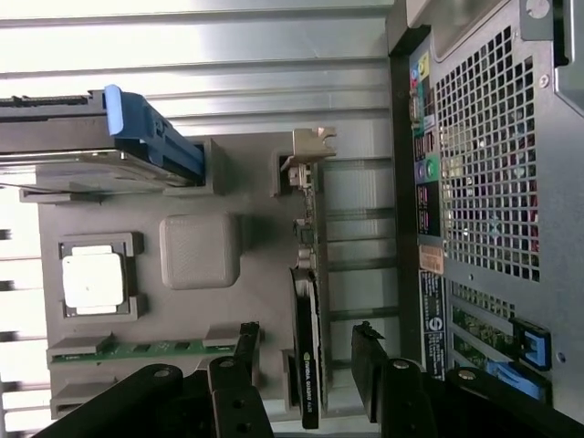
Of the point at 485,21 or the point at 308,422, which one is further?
the point at 308,422

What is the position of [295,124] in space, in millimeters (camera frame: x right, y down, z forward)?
(3, -77, 282)

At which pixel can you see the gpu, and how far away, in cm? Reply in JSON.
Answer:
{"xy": [308, 301], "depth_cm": 20.3}

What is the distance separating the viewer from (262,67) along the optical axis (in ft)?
0.92

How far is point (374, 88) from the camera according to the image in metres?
0.28

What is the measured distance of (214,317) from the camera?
0.28 meters

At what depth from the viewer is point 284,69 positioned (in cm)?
28.0

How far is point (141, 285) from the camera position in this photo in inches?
10.79

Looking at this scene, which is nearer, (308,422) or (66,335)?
(308,422)

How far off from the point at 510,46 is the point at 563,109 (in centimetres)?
4.4

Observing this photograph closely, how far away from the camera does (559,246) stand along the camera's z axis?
0.433ft

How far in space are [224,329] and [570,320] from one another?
216 mm

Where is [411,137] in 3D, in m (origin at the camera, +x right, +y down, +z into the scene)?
(0.089, -0.064, 0.265)

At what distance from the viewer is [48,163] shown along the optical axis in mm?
133

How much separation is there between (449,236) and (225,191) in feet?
0.53

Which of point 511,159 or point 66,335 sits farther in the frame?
point 66,335

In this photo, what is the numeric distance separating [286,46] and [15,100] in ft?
0.67

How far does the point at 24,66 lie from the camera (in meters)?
0.28
